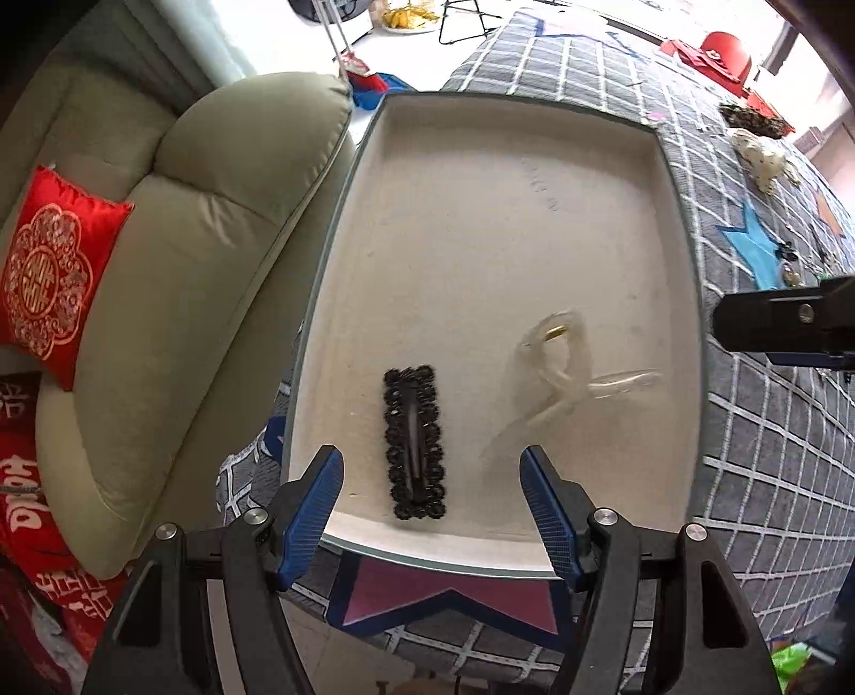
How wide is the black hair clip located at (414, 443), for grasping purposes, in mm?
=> 28 millimeters.
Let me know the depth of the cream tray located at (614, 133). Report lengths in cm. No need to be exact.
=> 17 centimeters.
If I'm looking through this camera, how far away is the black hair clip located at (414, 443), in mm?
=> 163 millimeters.
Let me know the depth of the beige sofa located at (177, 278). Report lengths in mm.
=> 320 millimeters.
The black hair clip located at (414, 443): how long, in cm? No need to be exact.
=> 8 centimeters.
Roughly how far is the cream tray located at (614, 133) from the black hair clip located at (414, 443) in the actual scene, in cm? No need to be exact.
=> 26 centimeters.
